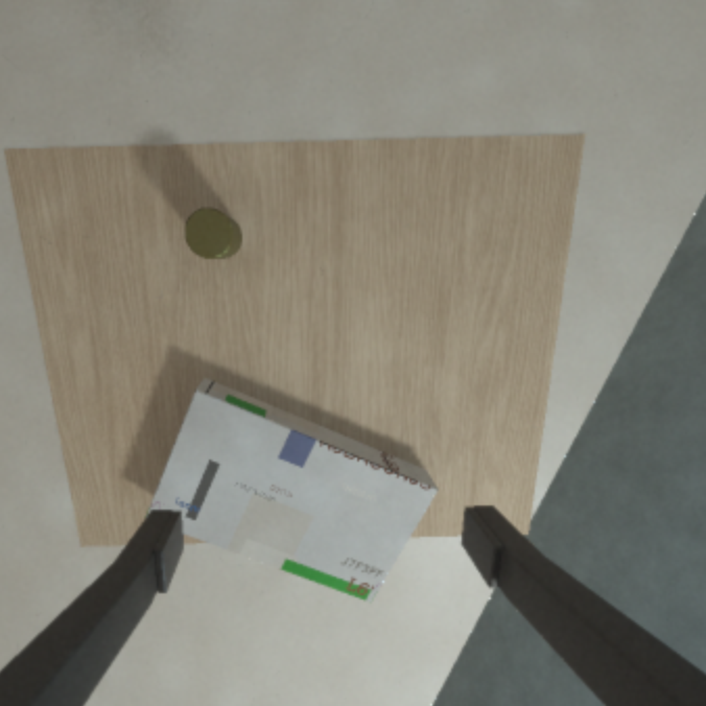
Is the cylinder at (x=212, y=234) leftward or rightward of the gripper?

left

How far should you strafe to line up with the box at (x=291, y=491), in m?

0.010 m to the left

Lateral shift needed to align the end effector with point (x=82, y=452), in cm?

17.1 cm to the left

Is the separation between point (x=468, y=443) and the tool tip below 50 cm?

yes

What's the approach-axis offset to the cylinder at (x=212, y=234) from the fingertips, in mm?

143 mm

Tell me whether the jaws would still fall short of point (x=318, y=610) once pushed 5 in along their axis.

yes

